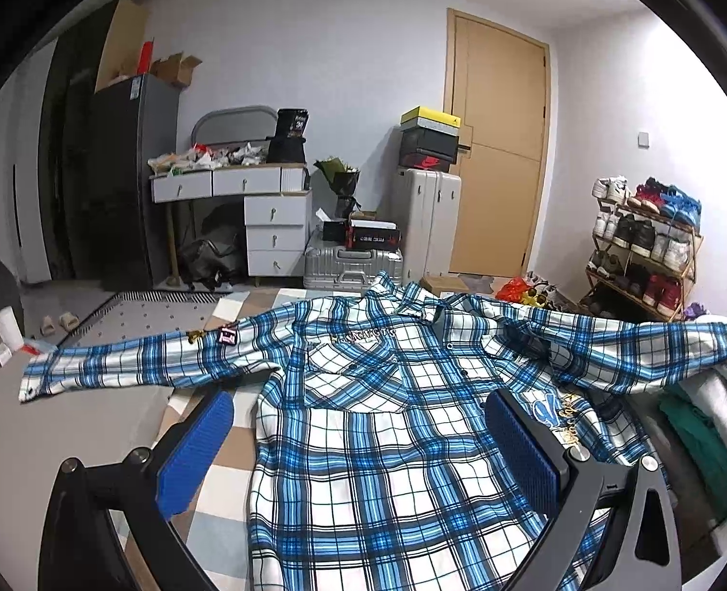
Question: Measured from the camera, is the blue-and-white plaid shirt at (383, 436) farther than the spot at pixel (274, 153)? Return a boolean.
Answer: False

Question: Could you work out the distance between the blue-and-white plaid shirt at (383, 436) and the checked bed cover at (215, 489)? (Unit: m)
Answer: 0.20 meters

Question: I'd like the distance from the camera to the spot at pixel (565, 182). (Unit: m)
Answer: 1.73 meters

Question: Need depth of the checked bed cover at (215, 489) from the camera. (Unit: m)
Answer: 0.22 meters

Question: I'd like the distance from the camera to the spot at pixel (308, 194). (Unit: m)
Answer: 1.52 meters

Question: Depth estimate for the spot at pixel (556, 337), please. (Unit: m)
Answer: 0.41 meters

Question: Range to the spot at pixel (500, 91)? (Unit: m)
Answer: 1.60 meters

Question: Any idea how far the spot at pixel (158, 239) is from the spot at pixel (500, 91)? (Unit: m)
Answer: 2.53 meters

